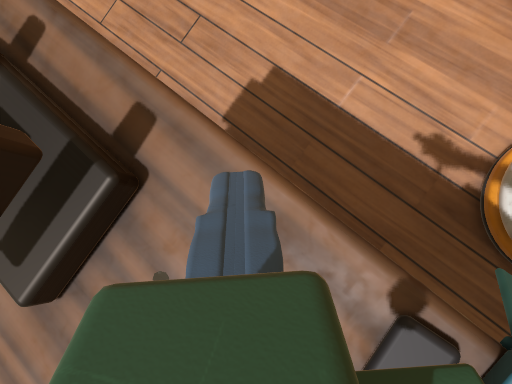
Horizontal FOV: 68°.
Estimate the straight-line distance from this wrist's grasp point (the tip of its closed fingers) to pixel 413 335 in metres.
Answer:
0.230

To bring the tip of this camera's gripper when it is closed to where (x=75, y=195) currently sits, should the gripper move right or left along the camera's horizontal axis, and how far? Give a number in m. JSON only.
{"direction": "left", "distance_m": 0.177}

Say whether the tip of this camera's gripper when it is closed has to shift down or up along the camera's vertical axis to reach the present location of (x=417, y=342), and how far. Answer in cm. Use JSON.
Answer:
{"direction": "down", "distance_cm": 12.5}

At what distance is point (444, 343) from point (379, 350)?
0.051m

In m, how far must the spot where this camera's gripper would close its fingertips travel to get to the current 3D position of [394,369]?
0.116

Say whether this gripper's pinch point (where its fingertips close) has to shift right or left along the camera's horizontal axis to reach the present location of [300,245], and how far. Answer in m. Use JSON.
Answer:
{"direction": "right", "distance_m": 0.051}

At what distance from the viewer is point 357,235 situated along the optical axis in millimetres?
358

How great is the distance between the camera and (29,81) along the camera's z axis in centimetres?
46.7

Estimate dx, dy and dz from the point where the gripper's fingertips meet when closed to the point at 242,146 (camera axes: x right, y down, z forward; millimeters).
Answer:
(-6, -47, 233)

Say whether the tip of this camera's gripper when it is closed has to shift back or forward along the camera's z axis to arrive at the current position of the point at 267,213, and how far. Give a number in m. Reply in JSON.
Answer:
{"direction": "back", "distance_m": 0.040}

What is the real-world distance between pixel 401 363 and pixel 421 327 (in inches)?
1.33

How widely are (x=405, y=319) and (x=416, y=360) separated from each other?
0.106ft

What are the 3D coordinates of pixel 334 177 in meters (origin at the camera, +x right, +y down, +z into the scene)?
(0.257, -0.048, 1.232)

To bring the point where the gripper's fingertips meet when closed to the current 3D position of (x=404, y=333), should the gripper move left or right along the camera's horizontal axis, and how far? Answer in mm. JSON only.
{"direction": "right", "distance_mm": 131}

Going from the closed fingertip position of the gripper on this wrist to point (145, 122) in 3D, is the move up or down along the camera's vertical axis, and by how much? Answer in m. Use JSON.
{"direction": "up", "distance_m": 0.078}

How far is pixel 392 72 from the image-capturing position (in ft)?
4.000

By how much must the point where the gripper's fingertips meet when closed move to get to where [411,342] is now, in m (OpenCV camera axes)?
(0.136, 0.125, 0.140)

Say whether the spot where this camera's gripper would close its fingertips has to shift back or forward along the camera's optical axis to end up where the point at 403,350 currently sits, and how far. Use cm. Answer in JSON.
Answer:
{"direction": "forward", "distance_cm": 14.1}

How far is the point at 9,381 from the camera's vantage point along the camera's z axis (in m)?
0.442

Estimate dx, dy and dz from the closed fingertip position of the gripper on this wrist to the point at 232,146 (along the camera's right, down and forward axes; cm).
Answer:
(-1.7, -4.7, 23.0)
